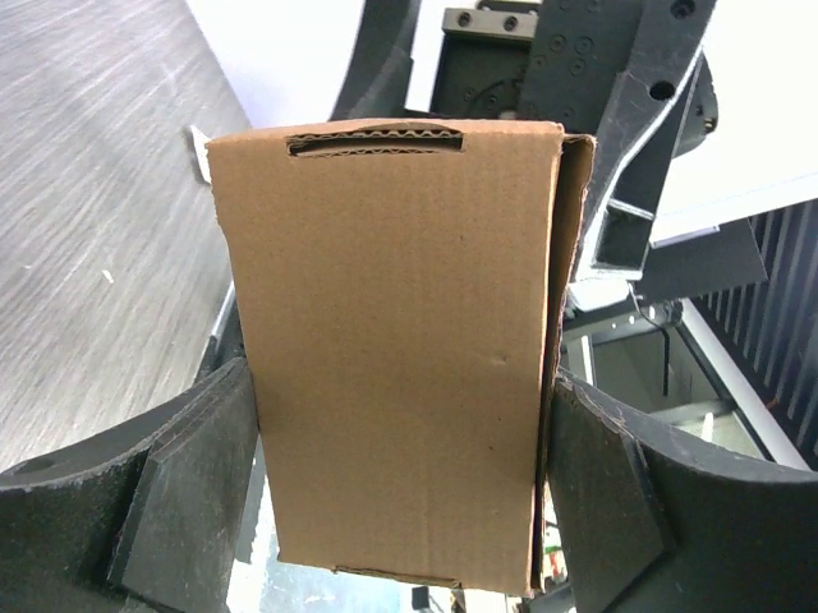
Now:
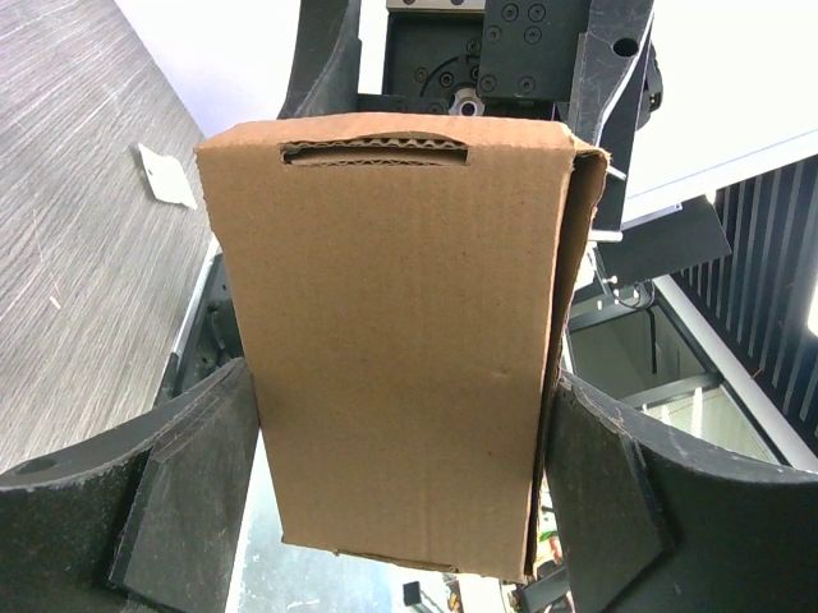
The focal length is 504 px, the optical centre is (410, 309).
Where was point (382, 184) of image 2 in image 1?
moved
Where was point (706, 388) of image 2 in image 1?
[717, 415]
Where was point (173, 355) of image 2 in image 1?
[212, 338]
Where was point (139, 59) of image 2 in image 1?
[196, 42]
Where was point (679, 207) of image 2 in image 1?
[716, 229]
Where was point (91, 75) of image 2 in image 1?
[151, 54]
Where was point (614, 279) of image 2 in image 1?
[642, 296]
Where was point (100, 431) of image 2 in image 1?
[142, 408]
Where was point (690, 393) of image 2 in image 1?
[701, 418]
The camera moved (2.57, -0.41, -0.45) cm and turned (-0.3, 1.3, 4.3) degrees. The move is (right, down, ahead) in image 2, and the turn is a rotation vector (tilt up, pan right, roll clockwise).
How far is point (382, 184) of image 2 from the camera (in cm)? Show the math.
Same point in image 1: it moved, so can't triangulate
Depth by eye: about 10.7 cm
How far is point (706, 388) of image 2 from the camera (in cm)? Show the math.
Same point in image 1: (717, 415)
Lens distortion: small
Without the rotation = (717, 415) rotated by (0.3, -1.3, -4.3) degrees = (708, 388)
Disparity in x = 708 - 706 = 2 px, too small to triangulate
Depth by eye: about 413.6 cm
